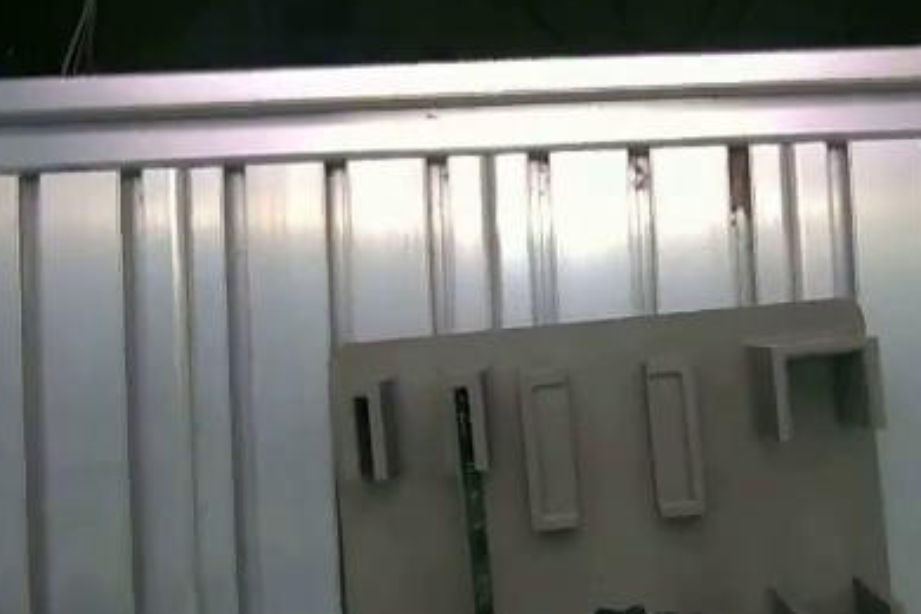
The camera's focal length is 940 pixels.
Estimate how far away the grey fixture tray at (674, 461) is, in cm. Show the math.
True size ≈ 20.7 cm
Edge pixels: (342, 546), (879, 502)
Size in pixels = √((879 − 342)² + (546 − 502)²) = 539 px
Depth = focal length × true size ÷ size in pixels = 940 × 20.7 ÷ 539 = 36.1 cm
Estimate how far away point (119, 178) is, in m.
0.36
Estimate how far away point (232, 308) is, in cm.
36.6
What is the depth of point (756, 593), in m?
0.36
